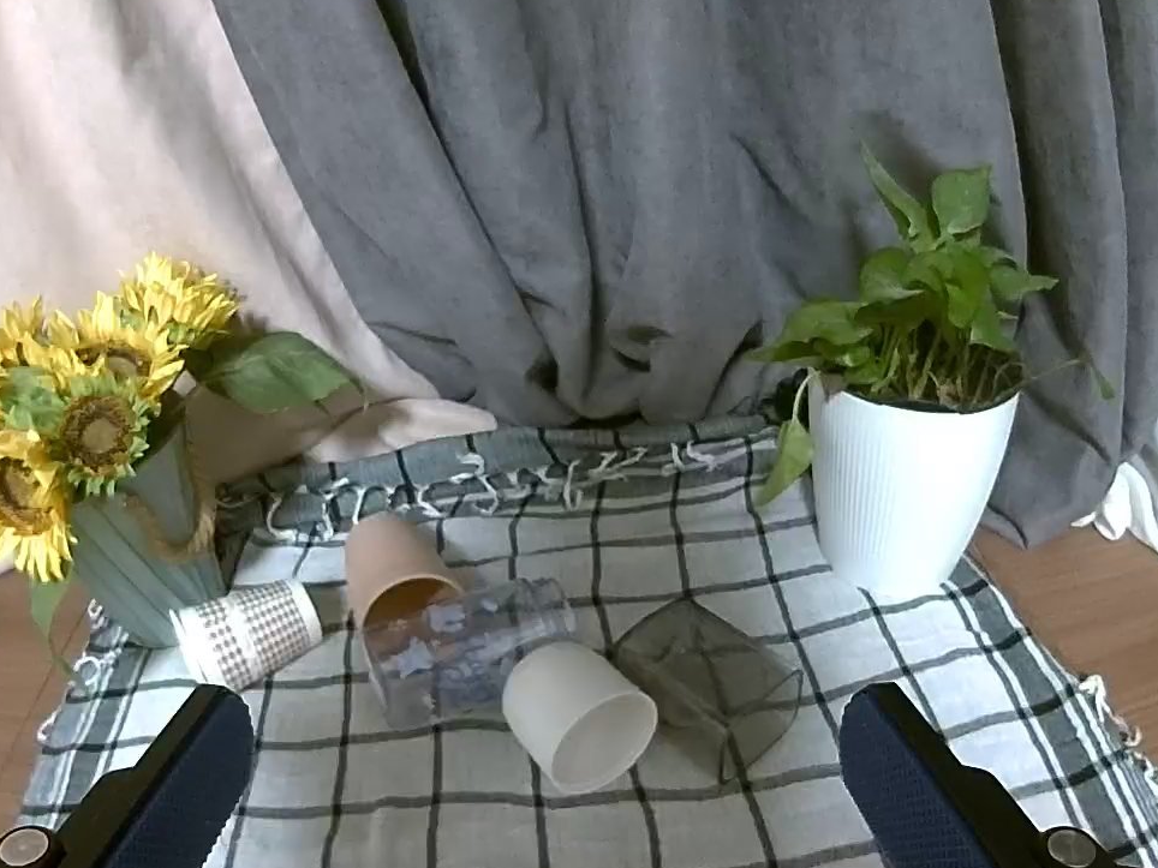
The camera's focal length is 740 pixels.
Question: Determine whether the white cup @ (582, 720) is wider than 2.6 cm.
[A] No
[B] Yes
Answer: B

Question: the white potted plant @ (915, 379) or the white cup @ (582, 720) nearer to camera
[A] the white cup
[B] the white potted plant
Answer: A

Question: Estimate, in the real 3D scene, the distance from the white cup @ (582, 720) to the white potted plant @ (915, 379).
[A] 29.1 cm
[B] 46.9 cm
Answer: A

